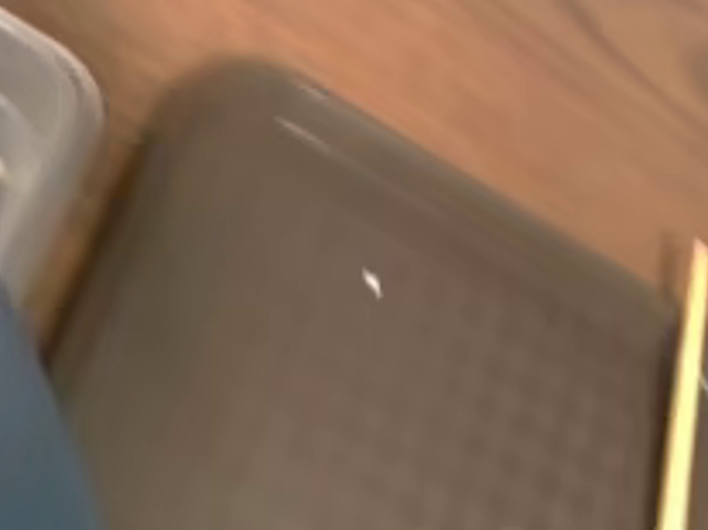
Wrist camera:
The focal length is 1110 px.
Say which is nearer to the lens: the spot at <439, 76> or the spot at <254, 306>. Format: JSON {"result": "spot at <254, 306>"}
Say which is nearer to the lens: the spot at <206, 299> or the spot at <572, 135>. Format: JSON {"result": "spot at <206, 299>"}
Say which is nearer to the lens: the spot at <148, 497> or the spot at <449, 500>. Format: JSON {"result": "spot at <148, 497>"}
